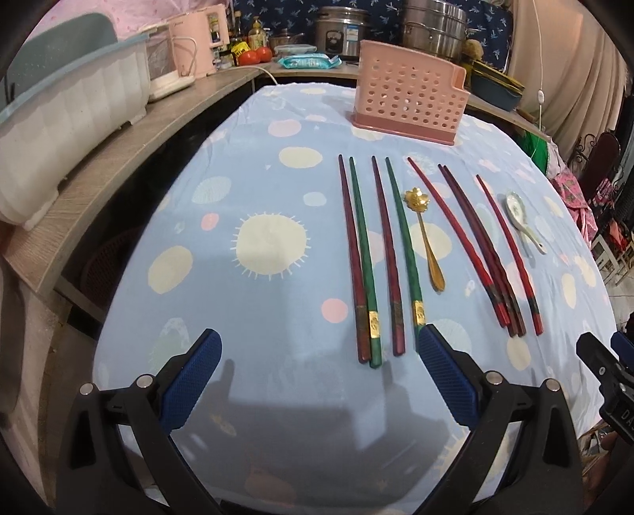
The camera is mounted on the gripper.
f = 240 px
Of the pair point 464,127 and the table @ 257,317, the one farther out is point 464,127.
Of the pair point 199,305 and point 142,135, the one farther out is point 142,135.
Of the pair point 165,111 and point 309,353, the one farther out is point 165,111.
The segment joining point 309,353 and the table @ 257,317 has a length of 0.045 m.
